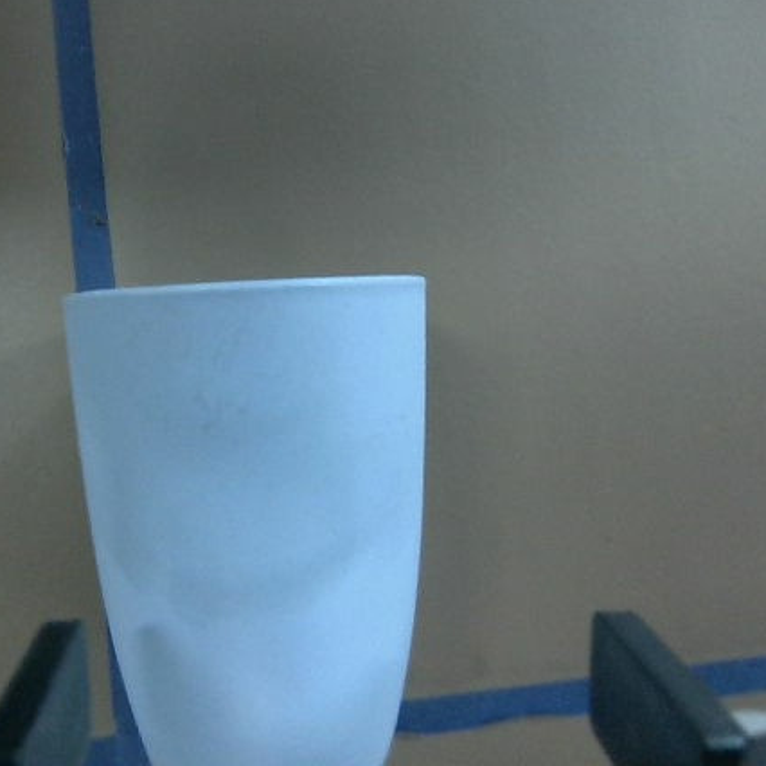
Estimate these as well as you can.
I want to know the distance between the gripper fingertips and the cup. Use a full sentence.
The gap from the gripper tips to the cup is around 4.8 centimetres.
